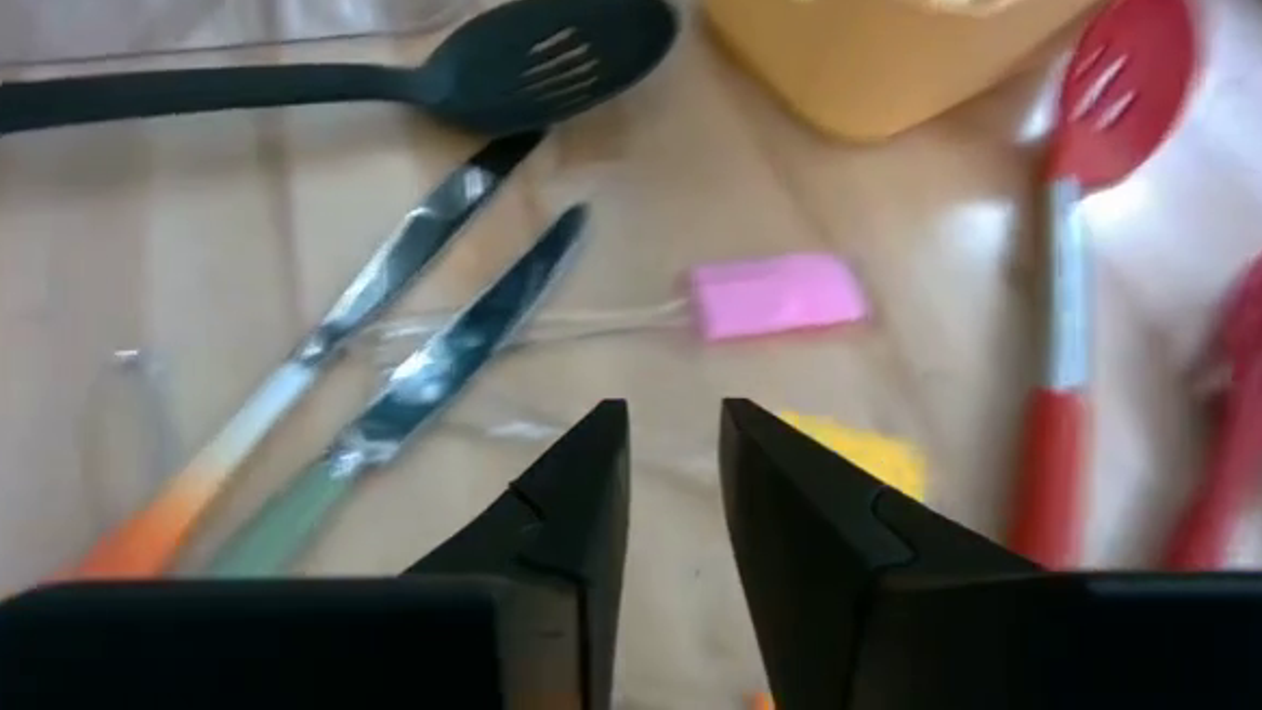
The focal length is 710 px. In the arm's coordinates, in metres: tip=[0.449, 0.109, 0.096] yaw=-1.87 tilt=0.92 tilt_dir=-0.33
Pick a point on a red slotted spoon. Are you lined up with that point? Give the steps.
Red slotted spoon: at (1133, 68)
Where the gripper would land if lowered vertically: (645, 585)
Error right in the image ~ 0.217 m
Error up in the image ~ 0.217 m
Image right, in the arm's axes = (cos(yaw), sin(yaw)) = (cos(-1.87), sin(-1.87)) = (-0.295, -0.956)
Image up, in the arm's axes = (-sin(yaw), cos(yaw)) = (0.956, -0.295)
Move = error right * image right + error up * image up = 0.217 * (-0.295, -0.956) + 0.217 * (0.956, -0.295) = (0.143, -0.271) m
Goal = tip + move = (0.449, 0.109) + (0.143, -0.271) = (0.592, -0.162) m
Length of the move = sqrt(0.143**2 + (-0.271)**2) = 0.306 m
Lined up (within 0.02 m)? 0.306 >= 0.02, so no
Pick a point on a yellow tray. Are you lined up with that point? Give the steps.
Yellow tray: at (873, 57)
Where the gripper would land if lowered vertically: (645, 585)
Error right in the image ~ 0.081 m
Error up in the image ~ 0.172 m
Image right, in the arm's axes = (cos(yaw), sin(yaw)) = (cos(-1.87), sin(-1.87)) = (-0.295, -0.956)
Image up, in the arm's axes = (-sin(yaw), cos(yaw)) = (0.956, -0.295)
Move = error right * image right + error up * image up = 0.081 * (-0.295, -0.956) + 0.172 * (0.956, -0.295) = (0.141, -0.128) m
Goal = tip + move = (0.449, 0.109) + (0.141, -0.128) = (0.590, -0.019) m
Length of the move = sqrt(0.141**2 + (-0.128)**2) = 0.190 m
Lined up (within 0.02 m)? 0.190 >= 0.02, so no
